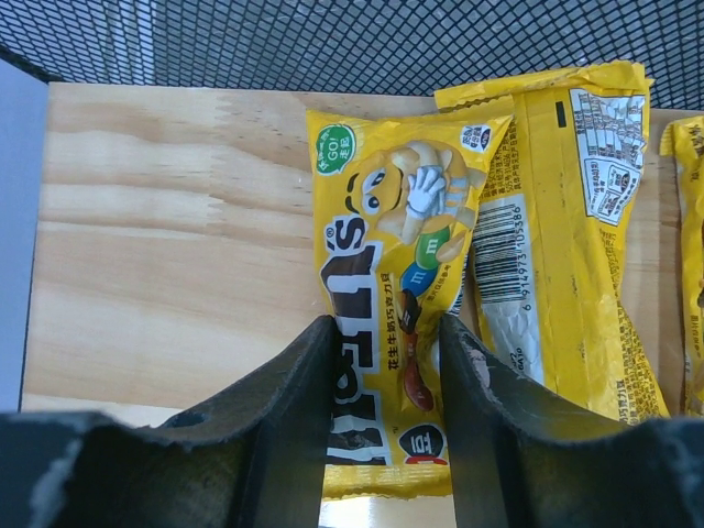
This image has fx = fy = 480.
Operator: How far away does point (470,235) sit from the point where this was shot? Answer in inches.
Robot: 5.2 inches
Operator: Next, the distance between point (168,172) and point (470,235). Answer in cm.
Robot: 11.1 centimeters
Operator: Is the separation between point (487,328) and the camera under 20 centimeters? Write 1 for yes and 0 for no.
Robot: 1
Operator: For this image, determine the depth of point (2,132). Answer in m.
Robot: 0.340 meters
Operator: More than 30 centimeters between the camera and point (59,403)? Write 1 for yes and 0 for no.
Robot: 0
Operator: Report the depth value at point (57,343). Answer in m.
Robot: 0.182 meters
